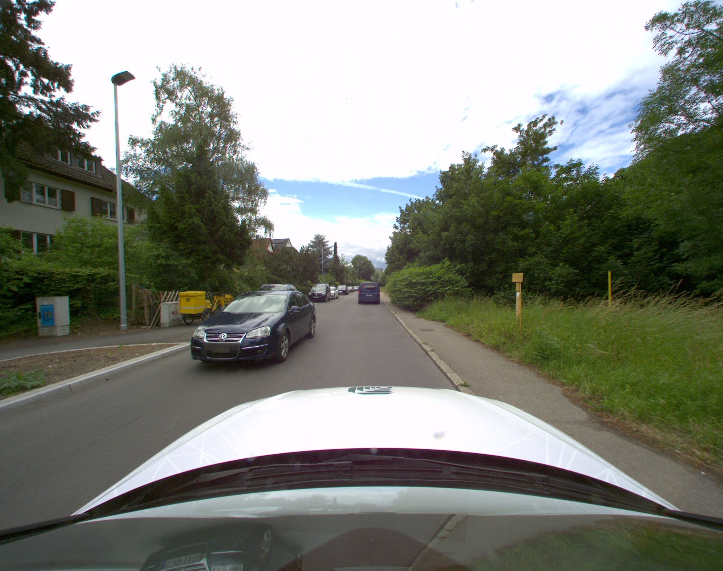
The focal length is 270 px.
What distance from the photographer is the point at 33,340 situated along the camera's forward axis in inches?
294

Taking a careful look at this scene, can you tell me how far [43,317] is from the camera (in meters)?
8.63

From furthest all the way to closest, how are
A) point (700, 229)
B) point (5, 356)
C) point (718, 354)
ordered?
point (700, 229) > point (5, 356) > point (718, 354)

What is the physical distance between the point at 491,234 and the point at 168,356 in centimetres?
1551

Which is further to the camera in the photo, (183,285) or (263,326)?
(183,285)

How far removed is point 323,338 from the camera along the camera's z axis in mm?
7962

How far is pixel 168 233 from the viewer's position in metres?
12.3

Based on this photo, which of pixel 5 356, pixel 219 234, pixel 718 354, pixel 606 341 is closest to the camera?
pixel 718 354

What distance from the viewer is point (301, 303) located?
24.7 ft

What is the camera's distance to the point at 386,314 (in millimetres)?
14821

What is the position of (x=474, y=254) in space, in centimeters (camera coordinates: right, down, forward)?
(671, -183, 1684)

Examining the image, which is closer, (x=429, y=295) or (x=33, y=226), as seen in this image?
(x=429, y=295)

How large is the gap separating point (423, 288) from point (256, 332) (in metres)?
10.0

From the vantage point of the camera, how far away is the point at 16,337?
7.71 metres

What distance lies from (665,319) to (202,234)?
14.8 m

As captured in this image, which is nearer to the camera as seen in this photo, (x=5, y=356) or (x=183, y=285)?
(x=5, y=356)

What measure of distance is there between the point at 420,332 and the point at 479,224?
1118 centimetres

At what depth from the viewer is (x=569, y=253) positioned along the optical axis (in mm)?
12136

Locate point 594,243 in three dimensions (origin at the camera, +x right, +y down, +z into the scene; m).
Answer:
(10.91, -1.91, 12.95)

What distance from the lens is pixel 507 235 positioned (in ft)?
48.8

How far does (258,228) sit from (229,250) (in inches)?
393

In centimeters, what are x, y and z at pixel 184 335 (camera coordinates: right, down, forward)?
(-543, 153, 809)

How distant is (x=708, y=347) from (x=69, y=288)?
48.2 ft
